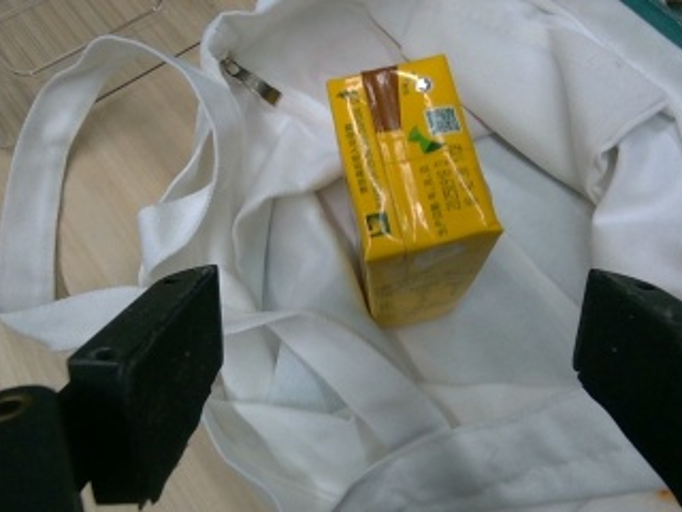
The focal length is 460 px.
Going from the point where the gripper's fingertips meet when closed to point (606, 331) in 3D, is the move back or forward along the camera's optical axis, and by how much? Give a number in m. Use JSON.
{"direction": "back", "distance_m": 0.027}

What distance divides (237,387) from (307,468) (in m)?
0.044

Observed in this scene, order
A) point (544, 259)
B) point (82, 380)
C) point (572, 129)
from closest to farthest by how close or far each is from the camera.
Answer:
point (82, 380), point (572, 129), point (544, 259)

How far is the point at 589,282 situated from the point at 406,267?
0.194 ft

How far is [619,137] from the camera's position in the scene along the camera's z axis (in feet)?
0.646

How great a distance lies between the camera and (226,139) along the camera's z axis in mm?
196

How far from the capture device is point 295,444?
183mm

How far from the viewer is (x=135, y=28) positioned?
0.298 metres

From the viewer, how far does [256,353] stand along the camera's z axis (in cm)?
20.3

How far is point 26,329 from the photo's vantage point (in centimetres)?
19.1

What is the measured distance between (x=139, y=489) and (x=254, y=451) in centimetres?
12.7

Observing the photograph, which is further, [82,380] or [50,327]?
[50,327]

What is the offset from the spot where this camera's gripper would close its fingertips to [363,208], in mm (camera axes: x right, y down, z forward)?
(-5, -20, 20)

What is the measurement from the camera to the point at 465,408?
17.7 centimetres

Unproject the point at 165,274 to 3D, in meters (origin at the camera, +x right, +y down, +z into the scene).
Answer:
(-0.072, 0.007, 0.192)

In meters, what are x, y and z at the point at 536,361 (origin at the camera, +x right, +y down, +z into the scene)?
(0.093, 0.050, 0.218)

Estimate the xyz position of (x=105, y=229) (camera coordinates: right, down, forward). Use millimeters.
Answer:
(-124, -14, 247)

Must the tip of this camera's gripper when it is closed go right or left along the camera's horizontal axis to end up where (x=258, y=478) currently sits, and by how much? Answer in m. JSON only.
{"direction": "left", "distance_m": 0.041}

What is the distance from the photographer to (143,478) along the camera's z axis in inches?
2.67

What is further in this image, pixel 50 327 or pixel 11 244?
pixel 11 244

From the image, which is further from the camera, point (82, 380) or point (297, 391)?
point (297, 391)

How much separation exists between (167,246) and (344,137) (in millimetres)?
91

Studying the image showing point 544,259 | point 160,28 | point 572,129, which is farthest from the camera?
point 160,28

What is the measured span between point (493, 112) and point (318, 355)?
0.516 feet

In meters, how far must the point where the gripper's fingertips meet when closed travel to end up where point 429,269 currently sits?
0.040

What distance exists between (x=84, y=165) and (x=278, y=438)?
7.31 inches

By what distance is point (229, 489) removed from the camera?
0.203 metres
